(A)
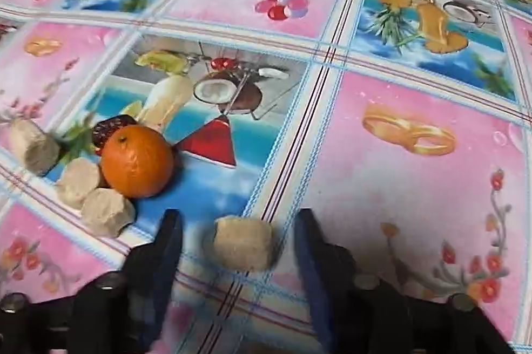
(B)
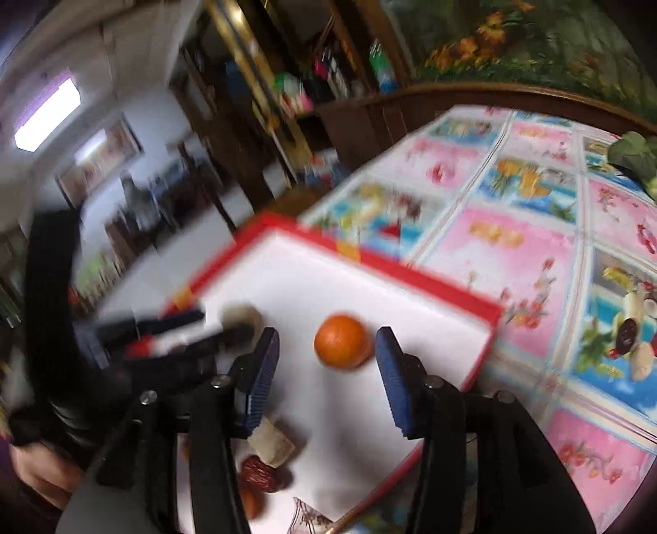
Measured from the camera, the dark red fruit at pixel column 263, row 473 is 0.101 m away.
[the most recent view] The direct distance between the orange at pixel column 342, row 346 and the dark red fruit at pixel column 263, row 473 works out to 0.087 m.
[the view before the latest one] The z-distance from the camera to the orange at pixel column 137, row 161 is 0.138 m.
